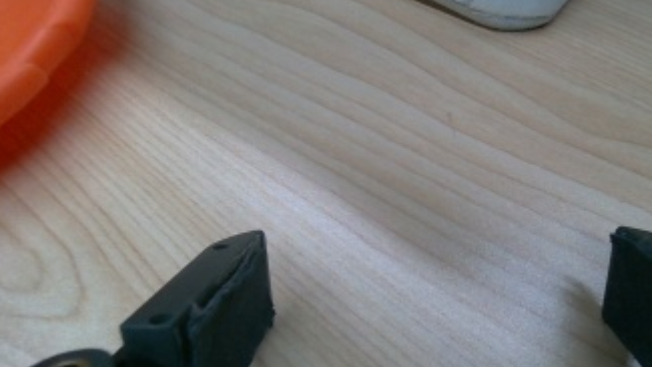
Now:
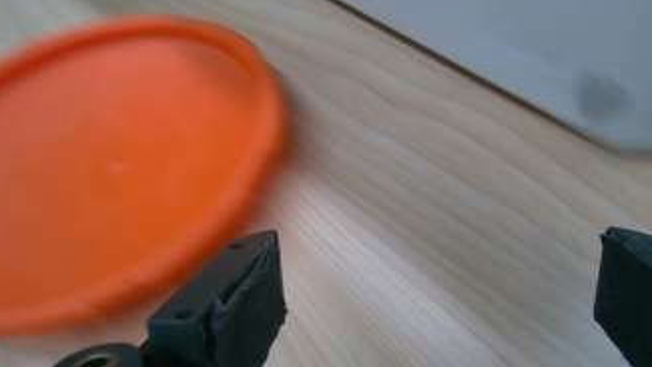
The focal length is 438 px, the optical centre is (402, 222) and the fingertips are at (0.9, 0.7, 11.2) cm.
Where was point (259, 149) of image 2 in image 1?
[59, 20]
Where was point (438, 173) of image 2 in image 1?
[295, 57]
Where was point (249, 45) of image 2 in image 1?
out of view
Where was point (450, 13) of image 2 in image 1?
out of view
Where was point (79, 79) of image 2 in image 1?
out of view
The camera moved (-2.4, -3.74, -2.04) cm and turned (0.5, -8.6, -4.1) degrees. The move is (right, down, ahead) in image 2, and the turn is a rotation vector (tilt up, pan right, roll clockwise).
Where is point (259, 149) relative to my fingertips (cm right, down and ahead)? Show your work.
Same point in image 1: (59, 20)
Lens distortion: small
Without the rotation = (59, 20) rotated by (-0.5, 8.6, 4.1) degrees = (169, 24)
Disparity in y = 24 - 149 = -125 px
Pixels from centre = 24 - 222 = -198 px
Depth = (focal length × move down - pixels from centre × move ahead) / disparity = (438 × (-3.74) - (-198) × (-2.04)) / (-125) = (-1638.12 - 403.92) / (-125) = -2042.04 / (-125) = 16.3 cm
Right of the camera = (x - centre x) × depth / focal length = (259 - 402) × 16.3 / 438 = -5.3 cm
Down from the camera = (y - centre y) × depth / focal length = (149 - 222) × 16.3 / 438 = -2.7 cm
From the fingertips = (right, down, depth) - fingertips = (-5.3, -2.7, 16.3) - (0.9, 0.7, 11.2) = (-6.2, -3.4, 5.1) cm
Is that point where the fingertips would close? no
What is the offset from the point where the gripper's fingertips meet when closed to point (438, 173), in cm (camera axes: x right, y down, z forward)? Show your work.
Same point in image 1: (295, 57)
Lens distortion: small
Without the rotation = (295, 57) rotated by (-0.5, 8.6, 4.1) degrees = (374, 60)
Disparity in y = 60 - 173 = -113 px
Pixels from centre = 60 - 222 = -162 px
Depth = (focal length × move down - pixels from centre × move ahead) / disparity = (438 × (-3.74) - (-162) × (-2.04)) / (-113) = (-1638.12 - 330.48) / (-113) = -1968.6 / (-113) = 17.4 cm
Right of the camera = (x - centre x) × depth / focal length = (438 - 402) × 17.4 / 438 = 1.4 cm
Down from the camera = (y - centre y) × depth / focal length = (173 - 222) × 17.4 / 438 = -1.9 cm
From the fingertips = (right, down, depth) - fingertips = (1.4, -1.9, 17.4) - (0.9, 0.7, 11.2) = (0.5, -2.6, 6.2) cm
Is that point where the fingertips would close? no
